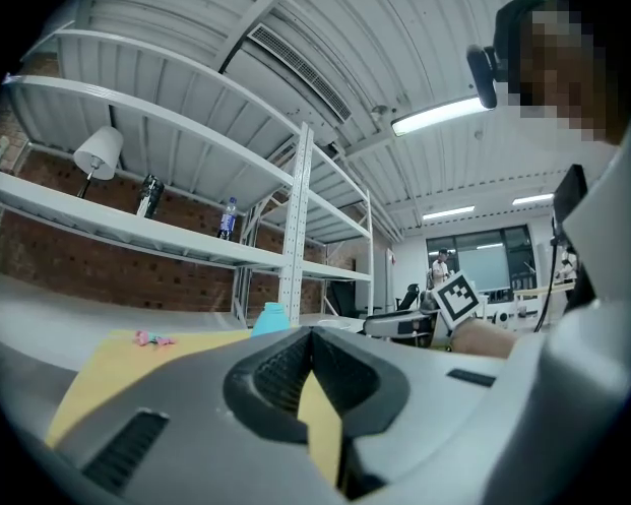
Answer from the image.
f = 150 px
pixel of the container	(270, 318)
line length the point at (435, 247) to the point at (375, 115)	4.69 metres
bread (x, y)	not in this picture
